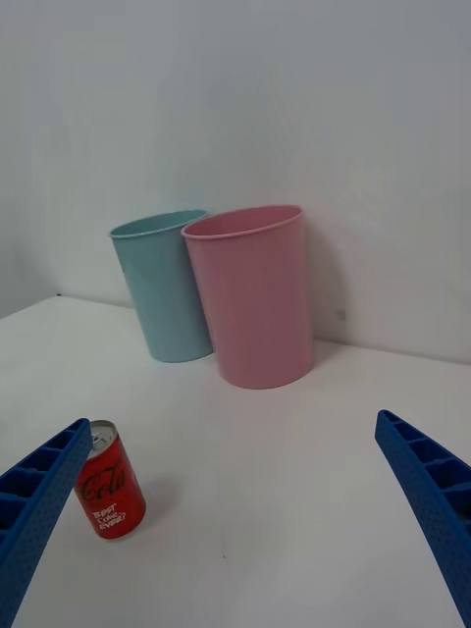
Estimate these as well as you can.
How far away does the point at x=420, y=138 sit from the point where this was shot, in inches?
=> That's 17.1 inches.
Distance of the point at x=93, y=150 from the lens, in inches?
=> Depth: 30.2 inches.
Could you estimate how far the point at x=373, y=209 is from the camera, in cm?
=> I'd say 50.0 centimetres.
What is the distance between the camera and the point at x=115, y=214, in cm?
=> Close to 81.2 centimetres.
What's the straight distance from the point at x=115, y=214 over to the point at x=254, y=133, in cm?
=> About 38.5 centimetres apart.
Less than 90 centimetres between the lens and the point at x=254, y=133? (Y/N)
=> Y
